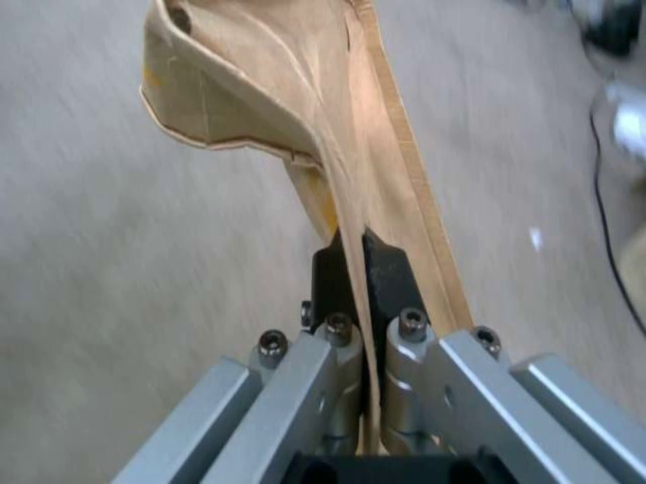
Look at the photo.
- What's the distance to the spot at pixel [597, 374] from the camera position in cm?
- 53.6 cm.
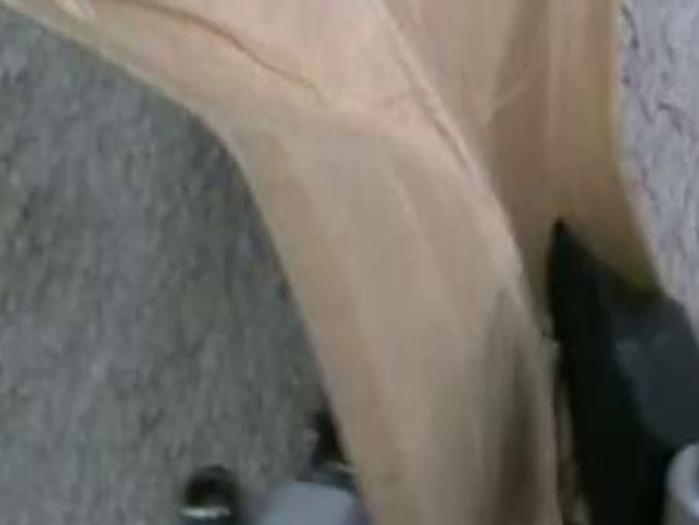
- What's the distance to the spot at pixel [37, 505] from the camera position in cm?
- 12.8 cm.
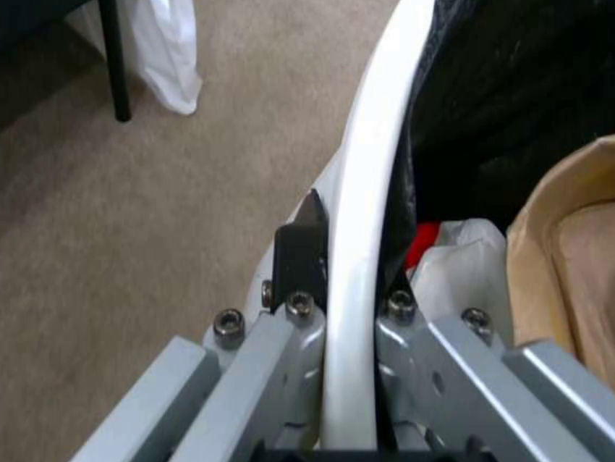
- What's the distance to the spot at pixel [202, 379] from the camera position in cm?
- 8.1 cm.
